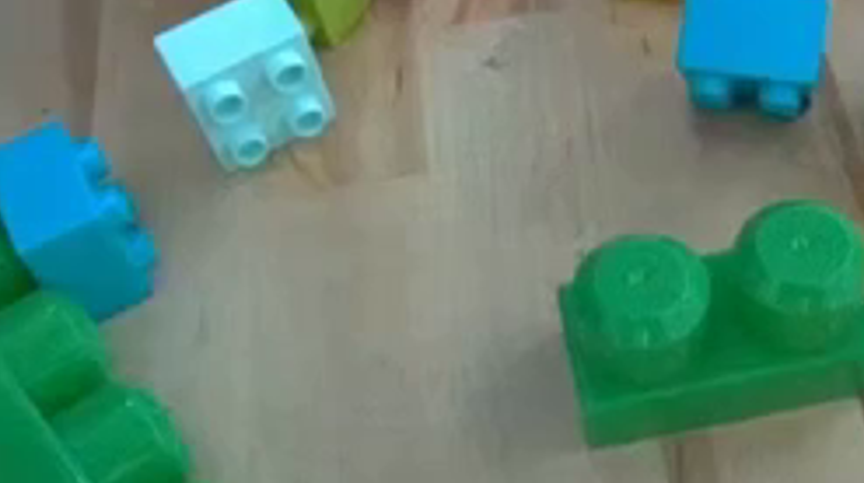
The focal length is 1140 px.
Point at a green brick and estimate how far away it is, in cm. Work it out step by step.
Position in the image: (718, 337)
Opposite edges: (709, 258), (743, 419)
Size in pixels = sqrt((743 - 709)^2 + (419 - 258)^2) = 165 px
Physical size ≈ 3.5 cm
Depth = focal length * physical size / size in pixels = 1140 * 3.5 / 165 = 24.2 cm
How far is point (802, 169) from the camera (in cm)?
27.3
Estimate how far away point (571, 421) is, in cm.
24.7
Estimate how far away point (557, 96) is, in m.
0.289
